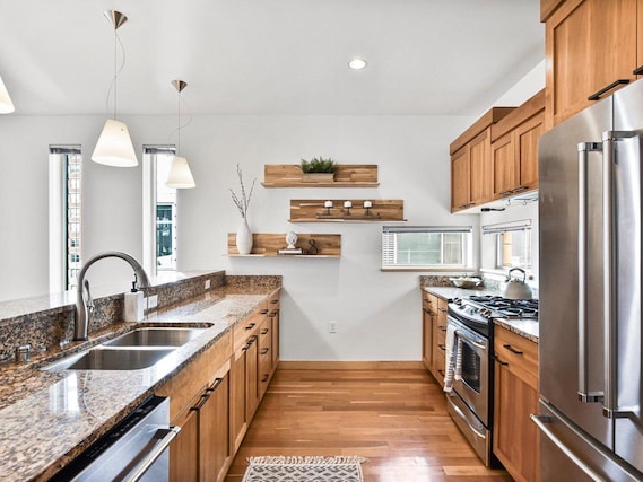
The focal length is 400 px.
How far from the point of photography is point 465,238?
4283 millimetres

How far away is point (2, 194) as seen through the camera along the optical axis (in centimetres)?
425

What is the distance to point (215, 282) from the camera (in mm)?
3981

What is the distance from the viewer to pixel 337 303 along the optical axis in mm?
4255

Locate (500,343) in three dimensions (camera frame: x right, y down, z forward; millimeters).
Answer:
(1016, 585, 2234)

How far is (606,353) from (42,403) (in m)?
1.58

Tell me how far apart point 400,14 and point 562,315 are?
74.1 inches

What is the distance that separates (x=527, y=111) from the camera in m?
2.46

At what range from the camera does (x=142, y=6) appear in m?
2.28

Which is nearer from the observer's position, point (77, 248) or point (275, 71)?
point (275, 71)

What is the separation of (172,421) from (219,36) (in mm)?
2318

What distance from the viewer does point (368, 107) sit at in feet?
13.0

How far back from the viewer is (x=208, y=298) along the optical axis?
3.21 metres

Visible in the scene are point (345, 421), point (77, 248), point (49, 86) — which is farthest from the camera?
point (77, 248)

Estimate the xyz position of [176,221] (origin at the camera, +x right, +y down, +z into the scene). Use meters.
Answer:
(-1.56, -0.21, 4.32)

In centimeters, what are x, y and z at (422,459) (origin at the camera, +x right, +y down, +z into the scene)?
(62, 136, 245)

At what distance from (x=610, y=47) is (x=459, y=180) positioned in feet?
8.45

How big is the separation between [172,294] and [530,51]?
10.1 ft

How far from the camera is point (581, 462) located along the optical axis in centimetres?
132

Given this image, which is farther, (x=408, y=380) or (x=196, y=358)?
(x=408, y=380)

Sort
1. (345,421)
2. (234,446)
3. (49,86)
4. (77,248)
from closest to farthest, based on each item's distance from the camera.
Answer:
(234,446), (345,421), (49,86), (77,248)

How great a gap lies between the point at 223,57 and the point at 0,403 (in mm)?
2545

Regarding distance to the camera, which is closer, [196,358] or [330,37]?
[196,358]
